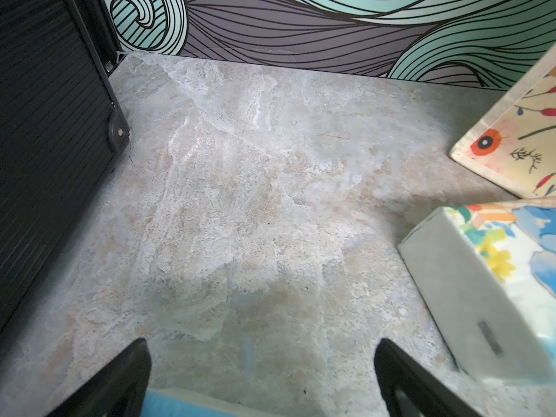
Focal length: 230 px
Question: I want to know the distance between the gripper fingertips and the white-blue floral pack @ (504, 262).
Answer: roughly 14.1 centimetres

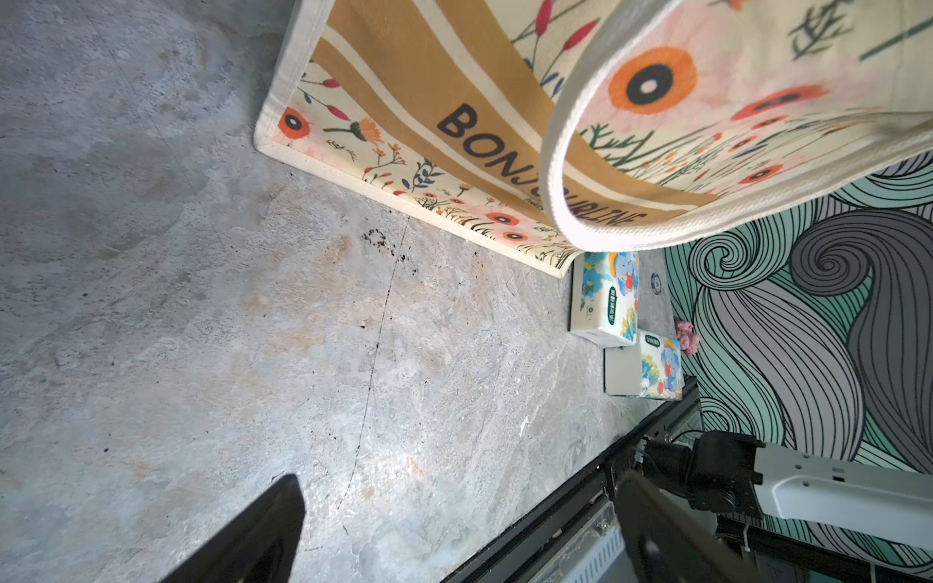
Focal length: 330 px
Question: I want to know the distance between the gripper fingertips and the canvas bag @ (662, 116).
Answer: roughly 17.8 centimetres

